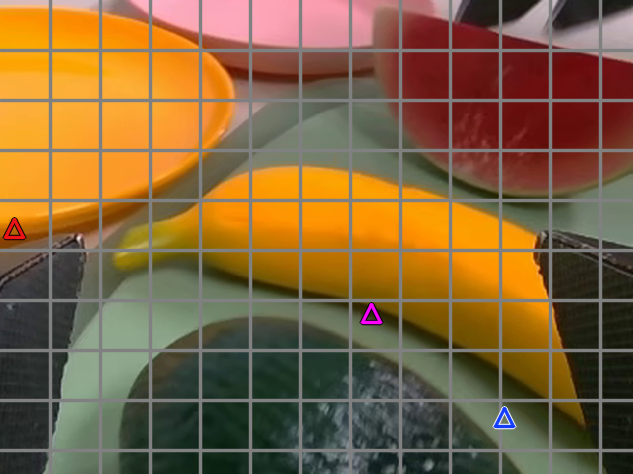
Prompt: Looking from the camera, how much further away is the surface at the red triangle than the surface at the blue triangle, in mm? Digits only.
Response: 28

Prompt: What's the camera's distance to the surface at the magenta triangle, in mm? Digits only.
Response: 203

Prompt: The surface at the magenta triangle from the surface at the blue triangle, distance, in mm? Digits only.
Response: 47

